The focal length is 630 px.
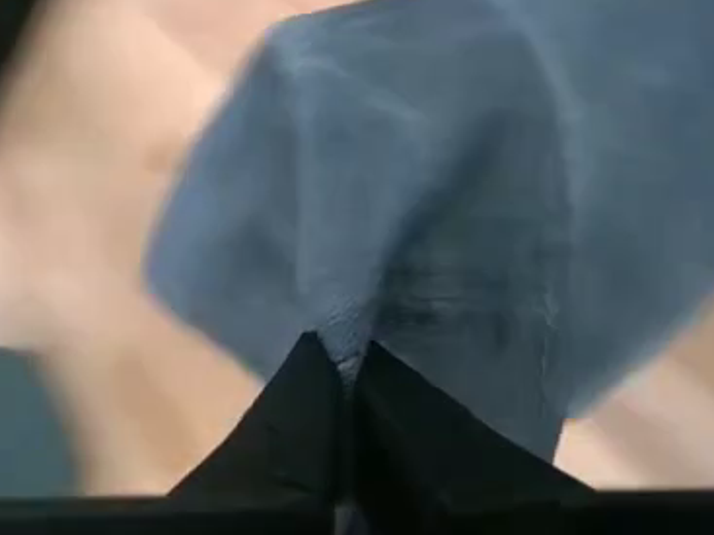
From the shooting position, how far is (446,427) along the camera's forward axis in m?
0.073

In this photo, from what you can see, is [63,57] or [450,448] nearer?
[450,448]

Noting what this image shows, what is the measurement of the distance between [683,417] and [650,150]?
114 mm

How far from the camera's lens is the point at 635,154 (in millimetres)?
276

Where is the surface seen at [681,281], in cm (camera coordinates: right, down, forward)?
(13.5, 0.5, 28.5)

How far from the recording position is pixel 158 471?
433 millimetres

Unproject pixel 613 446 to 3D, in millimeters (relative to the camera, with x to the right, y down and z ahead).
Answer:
(113, 79, 301)

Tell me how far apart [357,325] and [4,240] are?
53.1cm

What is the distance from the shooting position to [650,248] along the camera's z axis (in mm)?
283

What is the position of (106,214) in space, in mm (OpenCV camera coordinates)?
(-194, -41, 466)

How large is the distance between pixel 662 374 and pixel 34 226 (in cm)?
46.8

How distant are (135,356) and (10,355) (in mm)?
125

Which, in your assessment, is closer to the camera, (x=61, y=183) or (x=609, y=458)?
(x=609, y=458)

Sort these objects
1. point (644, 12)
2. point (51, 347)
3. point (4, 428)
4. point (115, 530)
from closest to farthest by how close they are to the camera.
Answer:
point (115, 530)
point (644, 12)
point (4, 428)
point (51, 347)

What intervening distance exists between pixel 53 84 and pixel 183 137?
167 millimetres

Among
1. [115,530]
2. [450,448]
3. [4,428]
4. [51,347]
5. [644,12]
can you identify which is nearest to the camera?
[115,530]

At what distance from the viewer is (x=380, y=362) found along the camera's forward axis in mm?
94

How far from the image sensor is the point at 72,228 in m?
0.483

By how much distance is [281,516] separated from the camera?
1.38 inches

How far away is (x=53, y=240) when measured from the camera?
1.624 ft

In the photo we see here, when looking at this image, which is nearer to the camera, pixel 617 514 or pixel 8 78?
pixel 617 514

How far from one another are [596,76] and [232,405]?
27.8 cm

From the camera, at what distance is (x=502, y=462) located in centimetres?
6.6
